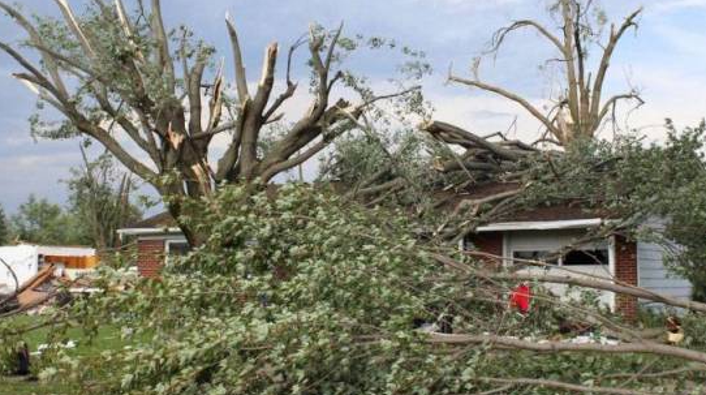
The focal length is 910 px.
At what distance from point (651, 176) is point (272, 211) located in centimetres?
764

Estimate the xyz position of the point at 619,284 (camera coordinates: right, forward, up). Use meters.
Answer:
(2.63, 8.89, -0.86)

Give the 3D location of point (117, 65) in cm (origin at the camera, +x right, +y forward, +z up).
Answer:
(-421, 1642, 236)

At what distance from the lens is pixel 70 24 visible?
58.8 feet

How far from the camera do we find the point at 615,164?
50.9 ft

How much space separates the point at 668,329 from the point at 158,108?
9230 mm

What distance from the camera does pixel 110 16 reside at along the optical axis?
17557 millimetres

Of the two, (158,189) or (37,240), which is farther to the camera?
(37,240)

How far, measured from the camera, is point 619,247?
17.6 meters

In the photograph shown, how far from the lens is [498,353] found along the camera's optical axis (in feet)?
26.5

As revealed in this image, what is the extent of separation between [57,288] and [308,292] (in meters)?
3.43

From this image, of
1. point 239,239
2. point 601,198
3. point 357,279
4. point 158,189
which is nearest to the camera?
point 357,279

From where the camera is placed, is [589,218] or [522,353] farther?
[589,218]

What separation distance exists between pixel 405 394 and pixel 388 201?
25.4 ft

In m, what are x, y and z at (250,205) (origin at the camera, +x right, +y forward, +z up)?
(-1.10, 9.81, -0.08)

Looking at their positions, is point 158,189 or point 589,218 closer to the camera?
point 158,189

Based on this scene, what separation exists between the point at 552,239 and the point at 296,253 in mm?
10633

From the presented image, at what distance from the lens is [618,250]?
1762cm

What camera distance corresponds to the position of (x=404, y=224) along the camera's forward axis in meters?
10.5

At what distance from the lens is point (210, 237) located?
9.37 meters

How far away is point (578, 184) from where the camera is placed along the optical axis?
15641mm

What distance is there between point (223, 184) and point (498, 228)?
9586mm

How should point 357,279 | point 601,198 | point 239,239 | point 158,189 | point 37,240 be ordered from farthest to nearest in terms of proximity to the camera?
point 37,240 → point 601,198 → point 158,189 → point 239,239 → point 357,279
